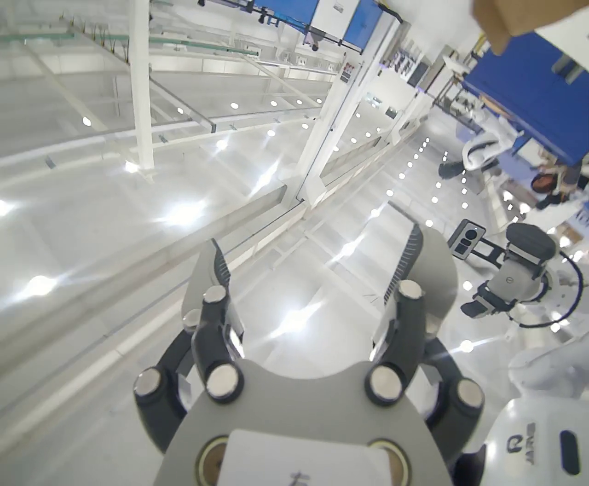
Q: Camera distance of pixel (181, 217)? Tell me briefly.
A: Its depth is about 4.06 metres.
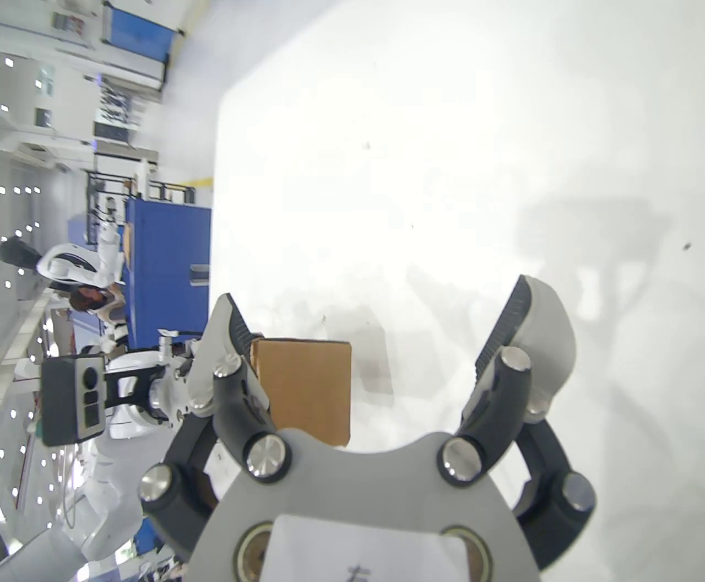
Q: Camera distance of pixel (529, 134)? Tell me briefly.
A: Its depth is about 0.17 metres.
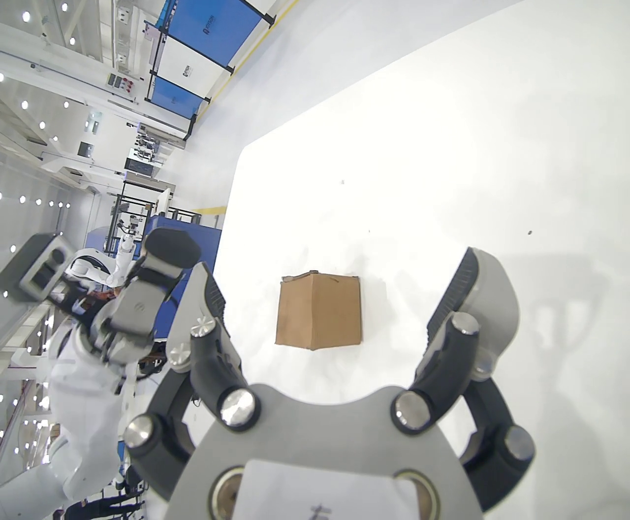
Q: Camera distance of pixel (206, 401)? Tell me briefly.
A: Its depth is about 0.06 metres.
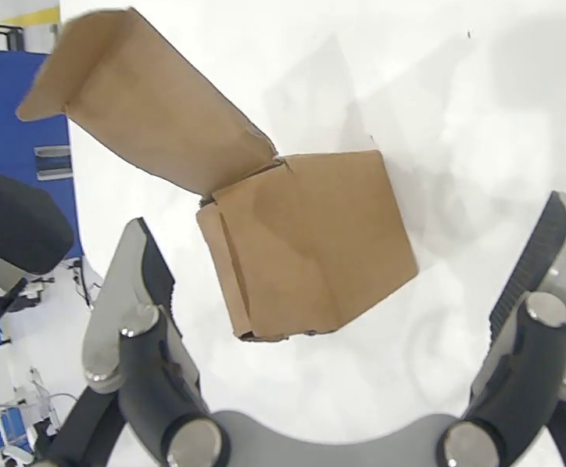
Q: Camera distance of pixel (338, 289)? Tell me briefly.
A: Its depth is about 0.17 metres.
